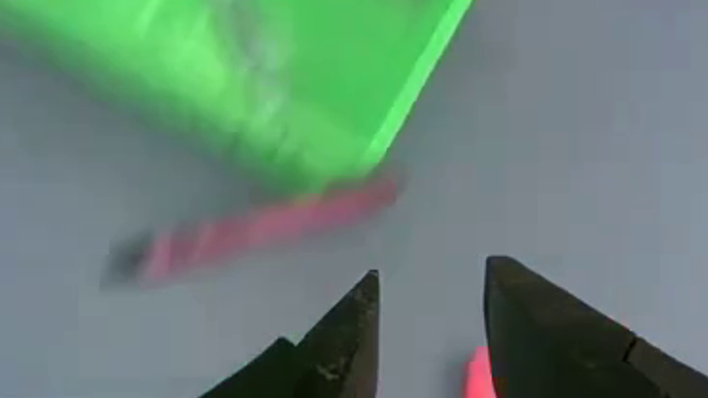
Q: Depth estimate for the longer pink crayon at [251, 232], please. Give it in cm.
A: 19.0
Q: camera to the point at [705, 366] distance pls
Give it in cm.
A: 20.9
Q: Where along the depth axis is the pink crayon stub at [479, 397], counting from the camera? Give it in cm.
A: 18.1
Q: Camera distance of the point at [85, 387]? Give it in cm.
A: 17.0
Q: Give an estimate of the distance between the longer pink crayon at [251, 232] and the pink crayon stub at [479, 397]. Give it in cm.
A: 8.3
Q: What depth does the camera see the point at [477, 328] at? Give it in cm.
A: 19.8
